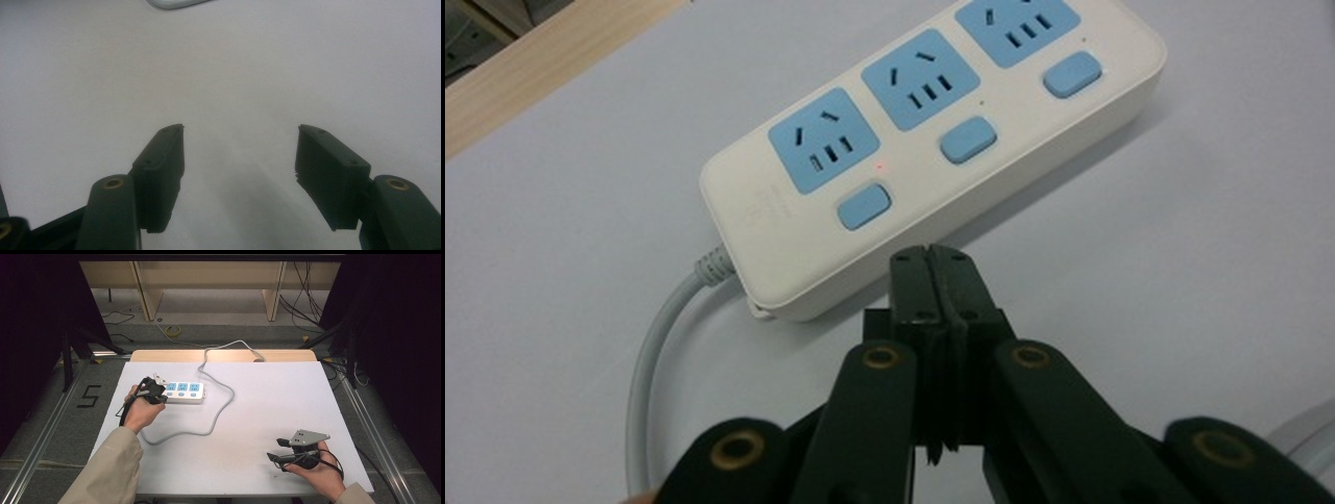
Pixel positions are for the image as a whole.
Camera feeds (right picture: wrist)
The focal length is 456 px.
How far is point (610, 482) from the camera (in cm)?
17.4
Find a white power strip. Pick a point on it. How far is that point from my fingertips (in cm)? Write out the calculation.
Where the fingertips would meet: pixel (931, 277), depth ≈ 11.2 cm
White power strip: pixel (938, 134), depth ≈ 15.8 cm
Ahead = object depth − fingertip depth = 15.8 − 11.2 = 4.6 cm
Right of the fingertips ≈ 0.7 cm
Down from the fingertips ≈ -4.7 cm
Straight-line distance = √(ahead² + right² + down²) = √(4.6² + 0.7² + (-4.7)²) = 6.6 cm
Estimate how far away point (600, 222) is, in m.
0.216
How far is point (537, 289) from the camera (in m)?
0.211
